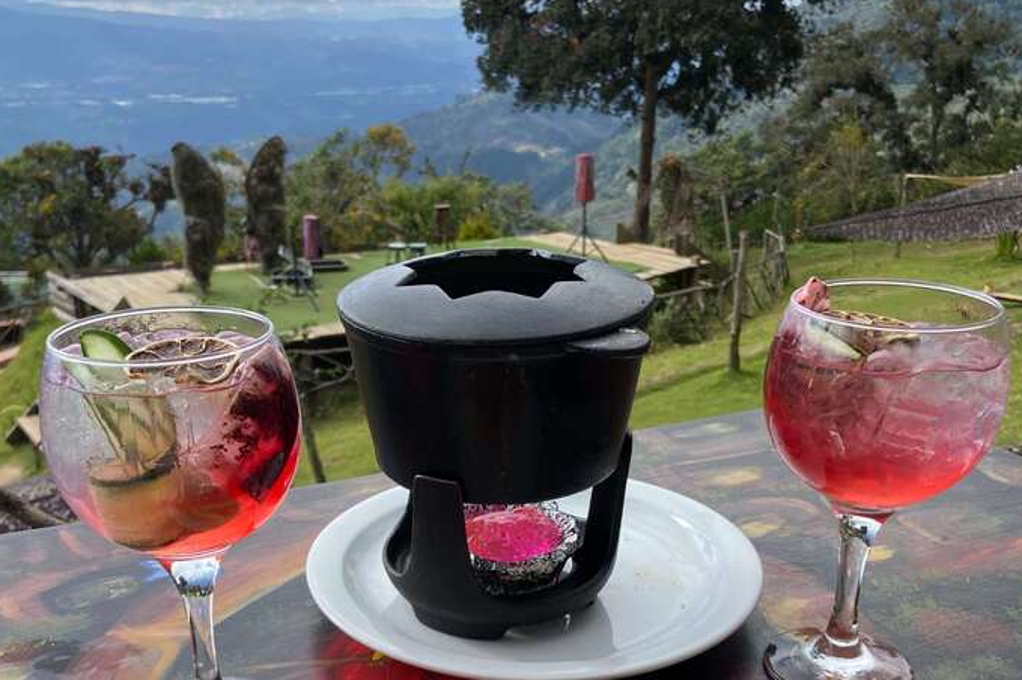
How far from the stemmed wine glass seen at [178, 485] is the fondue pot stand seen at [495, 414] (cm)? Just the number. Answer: 15.2
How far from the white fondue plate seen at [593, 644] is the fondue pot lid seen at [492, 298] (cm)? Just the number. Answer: 18.2
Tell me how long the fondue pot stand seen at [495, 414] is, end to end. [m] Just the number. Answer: 0.185
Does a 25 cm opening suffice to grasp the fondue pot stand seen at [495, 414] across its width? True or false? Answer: true
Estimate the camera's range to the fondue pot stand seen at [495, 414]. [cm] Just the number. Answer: 67.2
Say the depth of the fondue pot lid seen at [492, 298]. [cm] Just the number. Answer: 66.8
